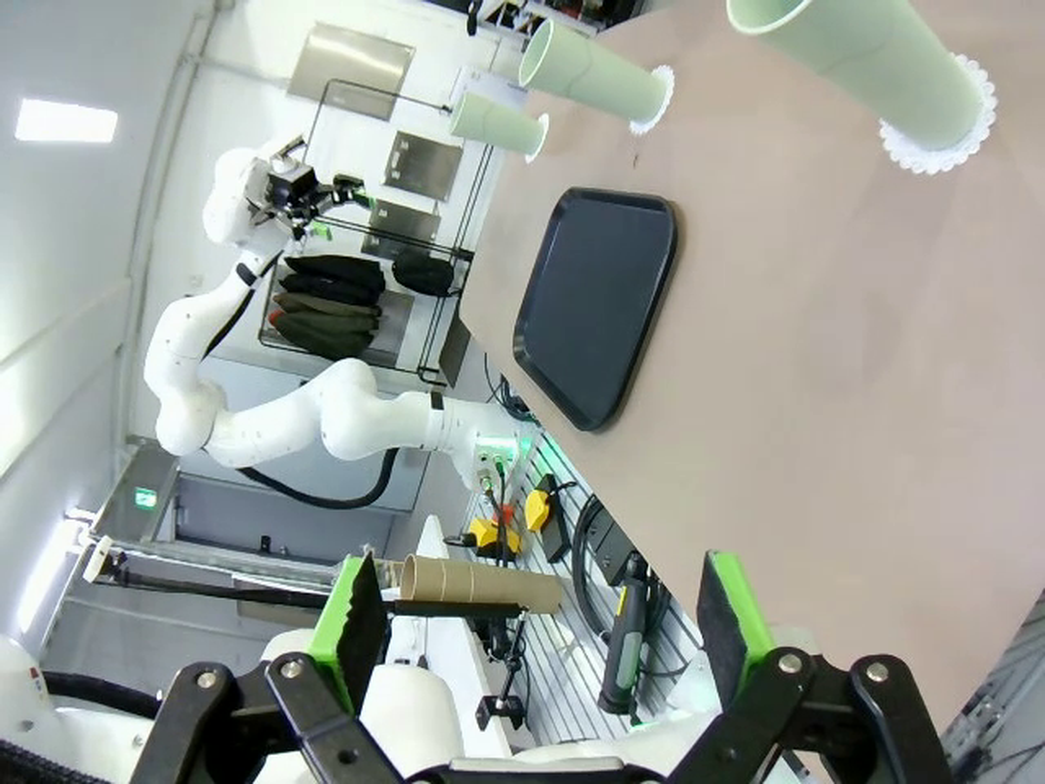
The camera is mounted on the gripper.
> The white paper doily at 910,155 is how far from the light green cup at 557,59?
Best guess: 16.5 in.
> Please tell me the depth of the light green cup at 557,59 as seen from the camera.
About 23.0 in.
